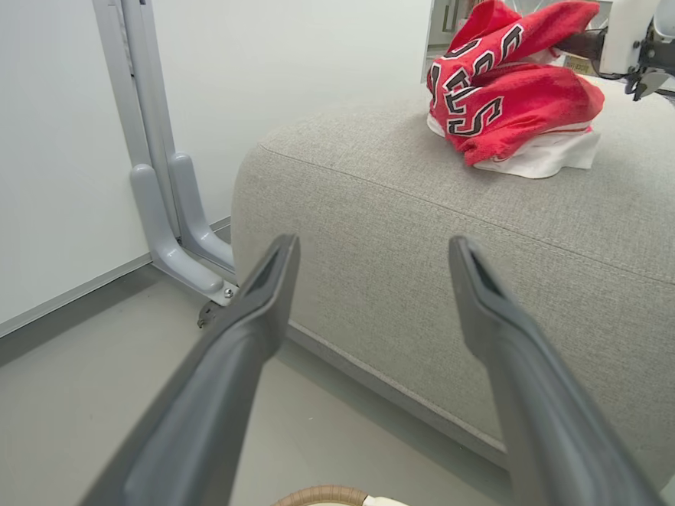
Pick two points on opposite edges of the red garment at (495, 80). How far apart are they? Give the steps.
Real size ≈ 14.3 cm
Endpoints: (427, 84), (578, 76)
Apparent size = √((578 - 427)² + (84 - 76)²) = 151 px
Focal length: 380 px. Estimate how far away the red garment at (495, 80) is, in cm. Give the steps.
Distance from the camera = focal length × real size / apparent size = 380 × 14.3 / 151 = 36.0 cm
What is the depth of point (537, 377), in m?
0.07
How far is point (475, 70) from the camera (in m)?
0.34
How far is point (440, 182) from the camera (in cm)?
36.1
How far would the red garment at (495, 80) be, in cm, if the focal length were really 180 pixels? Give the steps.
Distance from the camera = focal length × real size / apparent size = 180 × 14.3 / 151 = 17.0 cm
